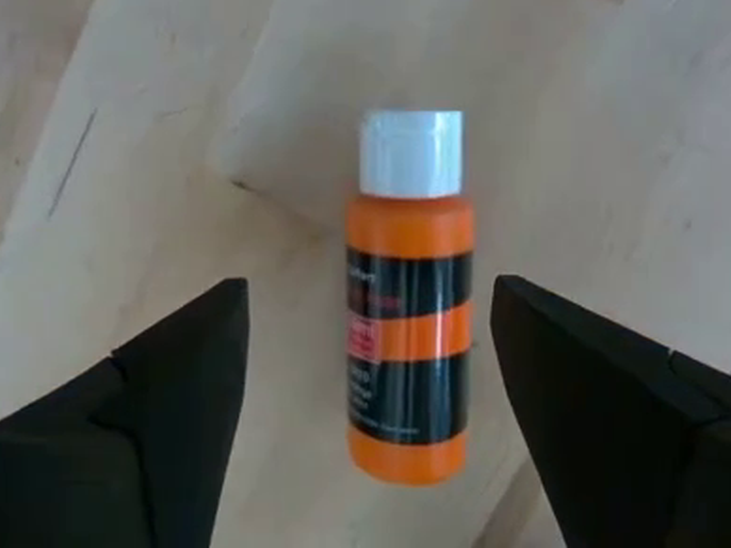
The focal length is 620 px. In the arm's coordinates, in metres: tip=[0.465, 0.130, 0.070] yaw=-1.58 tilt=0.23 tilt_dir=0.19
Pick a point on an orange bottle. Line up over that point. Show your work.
Orange bottle: at (411, 238)
Where the gripper would land: (377, 254)
Error right in the picture ≈ 0.008 m
Error up in the picture ≈ 0.004 m
Picture right, in the arm's axes = (cos(yaw), sin(yaw)) = (cos(-1.58), sin(-1.58)) = (-0.009, -1.000)
Picture up, in the arm's axes = (-sin(yaw), cos(yaw)) = (1.000, -0.009)
Move = error right * picture right + error up * picture up = 0.008 * (-0.009, -1.000) + 0.004 * (1.000, -0.009) = (0.004, -0.008) m
New position = tip + move = (0.465, 0.130) + (0.004, -0.008) = (0.469, 0.122) m
Distance to move = sqrt(0.004^2 + (-0.008)^2) = 0.009 m
Already lined up (within 0.02 m)? 0.009 < 0.02, so yes
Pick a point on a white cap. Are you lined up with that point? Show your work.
White cap: at (411, 140)
Where the gripper would land: (377, 254)
Error right in the picture ≈ 0.008 m
Error up in the picture ≈ 0.028 m
Picture right, in the arm's axes = (cos(yaw), sin(yaw)) = (cos(-1.58), sin(-1.58)) = (-0.009, -1.000)
Picture up, in the arm's axes = (-sin(yaw), cos(yaw)) = (1.000, -0.009)
Move = error right * picture right + error up * picture up = 0.008 * (-0.009, -1.000) + 0.028 * (1.000, -0.009) = (0.028, -0.008) m
New position = tip + move = (0.465, 0.130) + (0.028, -0.008) = (0.493, 0.122) m
Distance to move = sqrt(0.028^2 + (-0.008)^2) = 0.029 m
Lined up (within 0.02 m)? 0.029 >= 0.02, so no
